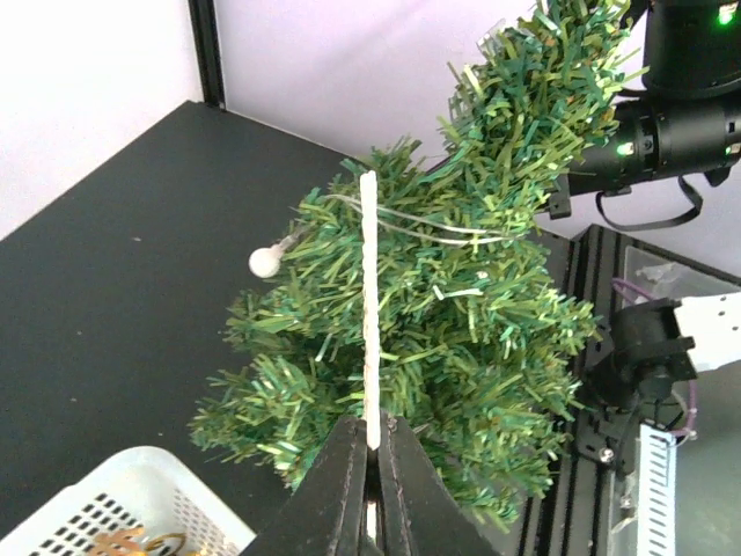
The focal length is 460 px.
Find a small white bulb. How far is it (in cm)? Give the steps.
Pixel: (266, 257)
Endpoints: (249, 261), (279, 261)
Size in pixels = 279 − 249 = 30 px
Actual size ≈ 1.6 cm
Depth = focal length × actual size ÷ size in pixels = 460 × 1.6 ÷ 30 = 24.5 cm
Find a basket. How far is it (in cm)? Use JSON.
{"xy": [142, 487], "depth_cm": 36.9}
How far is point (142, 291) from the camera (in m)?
0.568
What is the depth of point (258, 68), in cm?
79.9
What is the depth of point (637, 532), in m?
0.477
